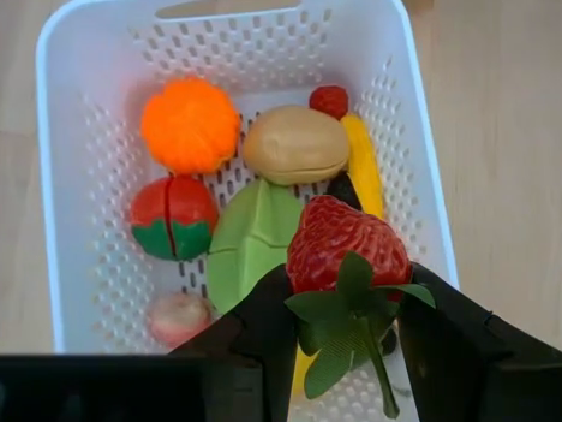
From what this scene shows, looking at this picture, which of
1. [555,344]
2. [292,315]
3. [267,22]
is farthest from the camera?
[555,344]

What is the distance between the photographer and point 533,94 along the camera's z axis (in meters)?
0.242

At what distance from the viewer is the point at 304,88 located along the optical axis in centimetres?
23.5

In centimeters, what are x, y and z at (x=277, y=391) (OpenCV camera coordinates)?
(0.0, 3.2, 6.9)

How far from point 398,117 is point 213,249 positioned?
0.109 metres

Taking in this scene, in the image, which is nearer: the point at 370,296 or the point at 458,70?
the point at 370,296

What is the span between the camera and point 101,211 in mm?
176

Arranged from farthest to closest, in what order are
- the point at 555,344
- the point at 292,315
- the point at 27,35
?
1. the point at 27,35
2. the point at 555,344
3. the point at 292,315

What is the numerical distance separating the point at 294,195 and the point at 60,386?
178 mm

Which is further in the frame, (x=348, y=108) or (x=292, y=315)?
(x=348, y=108)

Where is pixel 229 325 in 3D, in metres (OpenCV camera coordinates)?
(-0.009, 0.020, 0.068)

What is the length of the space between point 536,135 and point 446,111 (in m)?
0.062

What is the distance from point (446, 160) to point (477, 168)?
0.021 metres

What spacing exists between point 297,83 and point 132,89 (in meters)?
0.090

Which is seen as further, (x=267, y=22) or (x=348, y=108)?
(x=348, y=108)

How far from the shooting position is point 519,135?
23.8 centimetres

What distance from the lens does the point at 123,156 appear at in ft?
0.657

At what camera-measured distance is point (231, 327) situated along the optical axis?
2.65 inches

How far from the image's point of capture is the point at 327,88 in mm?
222

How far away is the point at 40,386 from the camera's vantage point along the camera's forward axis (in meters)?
0.037

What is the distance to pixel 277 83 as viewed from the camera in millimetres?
230

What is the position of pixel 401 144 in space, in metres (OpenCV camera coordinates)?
(0.056, -0.030, 0.174)

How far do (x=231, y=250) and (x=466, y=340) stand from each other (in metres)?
0.137
